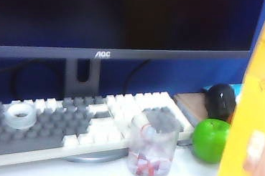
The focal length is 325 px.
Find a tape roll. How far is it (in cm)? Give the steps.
Pixel: (21, 114)
Opposite edges: (20, 102), (20, 130)
Apparent span = 130 - 102 = 28 px
Real span ≈ 4.7 cm
Depth = focal length * real span / apparent span = 325 * 4.7 / 28 = 54.6 cm
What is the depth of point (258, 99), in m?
0.40
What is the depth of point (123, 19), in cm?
50.3
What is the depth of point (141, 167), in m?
0.52
